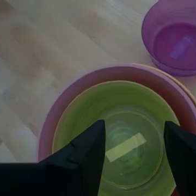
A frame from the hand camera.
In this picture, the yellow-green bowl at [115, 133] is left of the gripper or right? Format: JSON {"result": "left"}
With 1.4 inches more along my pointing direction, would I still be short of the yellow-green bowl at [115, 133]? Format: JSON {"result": true}
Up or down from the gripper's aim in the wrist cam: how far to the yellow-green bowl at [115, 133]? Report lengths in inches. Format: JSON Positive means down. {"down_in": 1.8}
